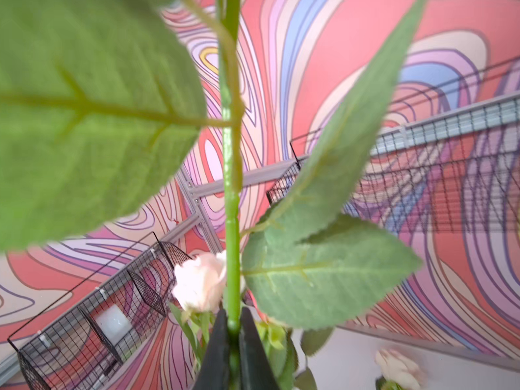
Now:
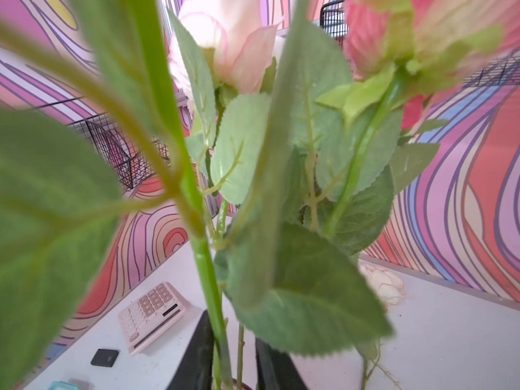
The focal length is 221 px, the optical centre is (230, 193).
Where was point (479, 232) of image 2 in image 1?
[473, 300]
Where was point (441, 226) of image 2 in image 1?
[438, 298]
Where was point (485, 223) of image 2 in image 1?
[473, 291]
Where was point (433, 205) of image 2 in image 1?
[422, 280]
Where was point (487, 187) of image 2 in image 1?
[457, 261]
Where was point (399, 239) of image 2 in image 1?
[410, 313]
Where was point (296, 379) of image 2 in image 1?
on the gripper
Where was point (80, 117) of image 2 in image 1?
[123, 264]
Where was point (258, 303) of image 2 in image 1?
moved
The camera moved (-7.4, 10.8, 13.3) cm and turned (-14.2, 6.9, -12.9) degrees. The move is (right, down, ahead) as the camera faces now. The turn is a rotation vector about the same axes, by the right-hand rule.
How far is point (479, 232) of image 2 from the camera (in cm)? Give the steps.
In image 1: (473, 300)
Lens distortion: small, but non-square pixels can throw off triangulation
Estimated depth ≈ 40.0 cm
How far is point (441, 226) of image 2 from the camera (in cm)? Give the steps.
In image 1: (438, 298)
Lens distortion: small, but non-square pixels can throw off triangulation
Estimated depth ≈ 43.2 cm
